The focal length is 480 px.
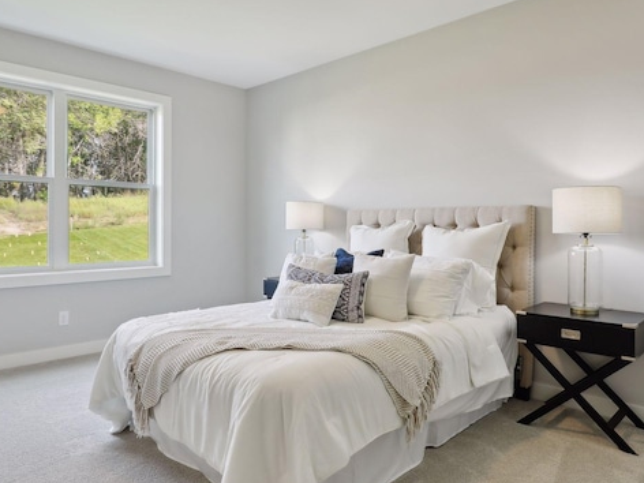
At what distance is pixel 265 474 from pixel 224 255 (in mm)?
3799

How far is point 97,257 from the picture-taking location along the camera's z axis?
4.47 meters

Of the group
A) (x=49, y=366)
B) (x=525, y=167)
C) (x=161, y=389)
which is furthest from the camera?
(x=49, y=366)

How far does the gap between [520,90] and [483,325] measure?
1642 millimetres

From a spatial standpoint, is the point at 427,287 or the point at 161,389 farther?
the point at 427,287

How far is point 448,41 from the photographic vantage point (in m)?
3.59

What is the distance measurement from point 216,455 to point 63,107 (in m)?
3.59

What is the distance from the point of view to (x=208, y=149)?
509 cm

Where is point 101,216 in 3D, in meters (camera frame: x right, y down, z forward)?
(-2.06, -0.24, 4.49)

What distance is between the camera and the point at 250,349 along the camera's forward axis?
207cm

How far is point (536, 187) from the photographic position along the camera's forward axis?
3.15 meters

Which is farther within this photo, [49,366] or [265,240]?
[265,240]

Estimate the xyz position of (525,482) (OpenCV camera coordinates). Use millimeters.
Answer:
(914, 1079, 2110)

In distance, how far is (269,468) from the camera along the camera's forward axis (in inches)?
63.9

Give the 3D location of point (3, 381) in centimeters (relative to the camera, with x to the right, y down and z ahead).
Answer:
(-233, 102, 352)

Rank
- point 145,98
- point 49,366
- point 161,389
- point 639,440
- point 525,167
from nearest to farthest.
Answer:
point 161,389 < point 639,440 < point 525,167 < point 49,366 < point 145,98

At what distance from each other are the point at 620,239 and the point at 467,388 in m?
1.34

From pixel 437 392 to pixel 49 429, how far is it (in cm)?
216

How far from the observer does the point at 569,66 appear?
299cm

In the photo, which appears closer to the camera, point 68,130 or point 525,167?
point 525,167

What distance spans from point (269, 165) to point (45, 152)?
2.07m

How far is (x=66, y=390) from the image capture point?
3.34m

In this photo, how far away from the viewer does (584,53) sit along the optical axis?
293 centimetres
